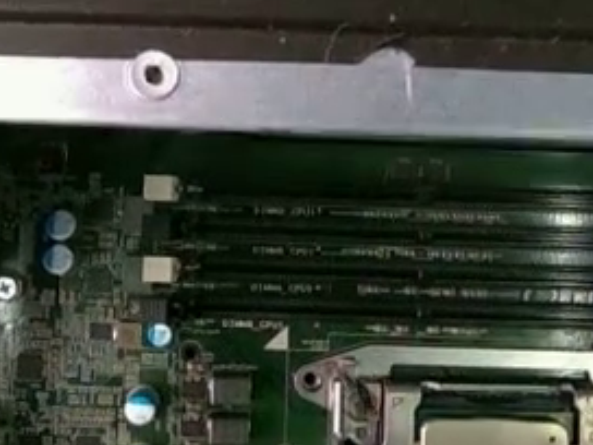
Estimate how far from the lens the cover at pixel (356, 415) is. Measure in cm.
23.1 cm from the camera.
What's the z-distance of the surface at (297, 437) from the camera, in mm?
The depth is 236 mm.
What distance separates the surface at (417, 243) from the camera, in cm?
Around 23.6 cm.
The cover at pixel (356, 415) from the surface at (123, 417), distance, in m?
roughly 0.061 m
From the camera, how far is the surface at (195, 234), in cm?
Roughly 22.9 cm.
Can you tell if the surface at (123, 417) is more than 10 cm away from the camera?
yes
